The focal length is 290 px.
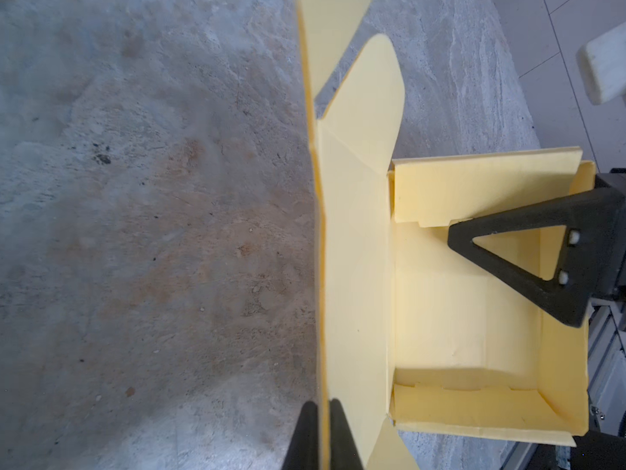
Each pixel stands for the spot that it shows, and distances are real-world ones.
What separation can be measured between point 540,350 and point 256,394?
18.6 cm

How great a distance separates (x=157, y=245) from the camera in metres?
0.157

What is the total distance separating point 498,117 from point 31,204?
50.0 cm

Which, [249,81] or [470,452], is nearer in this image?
[249,81]

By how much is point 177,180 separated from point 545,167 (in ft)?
0.680

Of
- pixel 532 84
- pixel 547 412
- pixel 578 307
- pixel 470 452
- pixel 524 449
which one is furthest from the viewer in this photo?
pixel 532 84

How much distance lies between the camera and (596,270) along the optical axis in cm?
13.6

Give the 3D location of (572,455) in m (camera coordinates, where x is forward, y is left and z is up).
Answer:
(0.297, -0.286, -0.226)

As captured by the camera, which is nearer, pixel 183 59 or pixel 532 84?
pixel 183 59

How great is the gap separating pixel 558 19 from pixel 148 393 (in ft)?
2.360

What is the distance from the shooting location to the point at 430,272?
205 mm

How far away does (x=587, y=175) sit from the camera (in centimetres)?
16.4

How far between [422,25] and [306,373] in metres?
0.382

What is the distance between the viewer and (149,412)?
13.9 cm

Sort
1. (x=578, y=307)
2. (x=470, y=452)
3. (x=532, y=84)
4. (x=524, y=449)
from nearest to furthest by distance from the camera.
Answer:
1. (x=578, y=307)
2. (x=470, y=452)
3. (x=524, y=449)
4. (x=532, y=84)

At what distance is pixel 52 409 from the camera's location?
122mm

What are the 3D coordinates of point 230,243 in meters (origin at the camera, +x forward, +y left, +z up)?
(0.177, 0.050, -0.005)

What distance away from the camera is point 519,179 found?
0.165 meters

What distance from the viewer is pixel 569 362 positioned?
163 mm

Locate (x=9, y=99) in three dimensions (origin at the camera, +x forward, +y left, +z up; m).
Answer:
(0.140, 0.139, 0.058)

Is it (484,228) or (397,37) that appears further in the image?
(397,37)

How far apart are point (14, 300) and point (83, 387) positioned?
1.77 inches

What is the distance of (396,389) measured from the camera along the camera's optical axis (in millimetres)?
201
